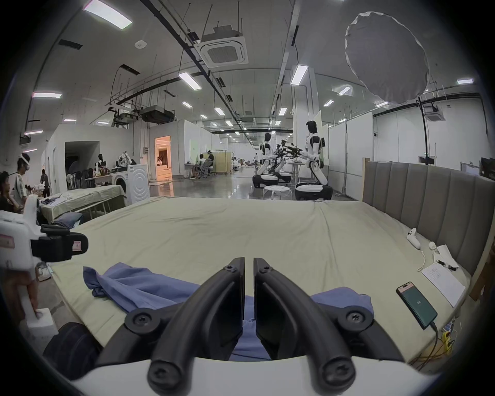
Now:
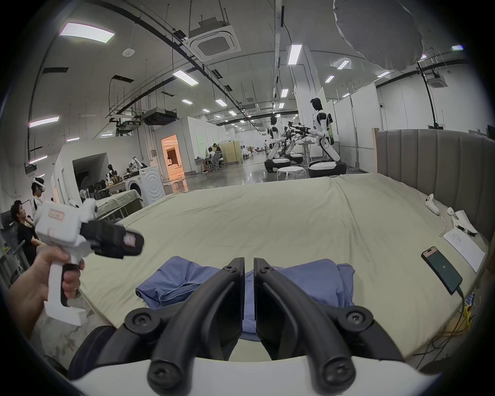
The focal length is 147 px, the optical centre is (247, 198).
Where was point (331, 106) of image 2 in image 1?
[326, 130]
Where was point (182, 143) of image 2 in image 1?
[174, 145]
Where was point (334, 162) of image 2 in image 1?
[321, 186]
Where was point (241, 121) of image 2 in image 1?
[236, 132]
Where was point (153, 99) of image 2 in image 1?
[155, 96]
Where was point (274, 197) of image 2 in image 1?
[256, 217]
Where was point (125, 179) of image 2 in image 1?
[113, 173]
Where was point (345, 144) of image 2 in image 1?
[334, 169]
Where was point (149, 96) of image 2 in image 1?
[152, 92]
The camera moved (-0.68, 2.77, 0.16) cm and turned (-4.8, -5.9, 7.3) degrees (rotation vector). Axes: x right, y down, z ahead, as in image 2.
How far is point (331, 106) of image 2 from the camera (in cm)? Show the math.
Match in image 1: (326, 130)
Lens distortion: too large to triangulate
Depth by eye ≈ 331.7 cm
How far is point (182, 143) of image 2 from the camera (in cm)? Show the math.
Match in image 1: (174, 145)
Lens distortion: too large to triangulate
Depth by eye ≈ 690.9 cm
